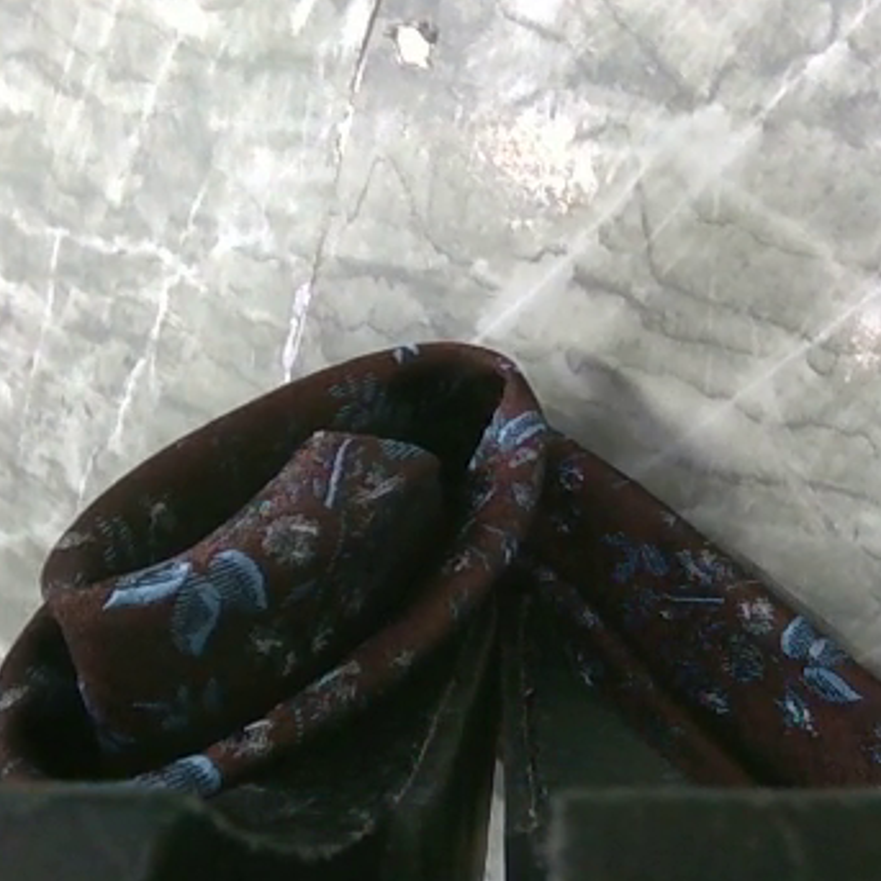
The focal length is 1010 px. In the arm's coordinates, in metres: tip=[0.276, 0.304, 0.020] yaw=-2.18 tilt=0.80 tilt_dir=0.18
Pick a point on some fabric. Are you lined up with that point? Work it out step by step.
Fabric: pixel (255, 584)
Going straight down, the gripper lands at: (529, 602)
Offset right in the picture ≈ 0.004 m
Offset up in the picture ≈ 0.024 m
Picture right, in the arm's axes = (cos(yaw), sin(yaw)) = (cos(-2.18), sin(-2.18)) = (-0.572, -0.820)
Picture up, in the arm's axes = (-sin(yaw), cos(yaw)) = (0.820, -0.572)
Move = offset right * picture right + offset up * picture up = 0.004 * (-0.572, -0.820) + 0.024 * (0.820, -0.572) = (0.017, -0.017) m
Target = tip + move = (0.276, 0.304) + (0.017, -0.017) = (0.293, 0.287) m
Length of the move = sqrt(0.017^2 + (-0.017)^2) = 0.024 m
Lined up (within 0.02 m)? 0.024 >= 0.02, so no
